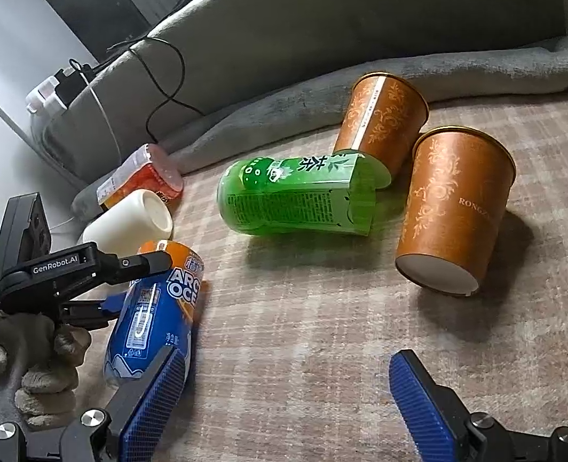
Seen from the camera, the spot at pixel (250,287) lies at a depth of 27 cm.
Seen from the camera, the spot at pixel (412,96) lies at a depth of 24 cm.
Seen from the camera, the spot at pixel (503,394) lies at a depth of 13 cm.
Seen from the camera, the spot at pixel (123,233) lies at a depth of 34 cm.
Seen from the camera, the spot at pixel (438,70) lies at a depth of 27 cm.
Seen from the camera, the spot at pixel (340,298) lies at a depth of 22 cm.
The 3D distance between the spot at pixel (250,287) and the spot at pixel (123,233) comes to 17 cm.
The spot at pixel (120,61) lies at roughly 38 cm from the camera.
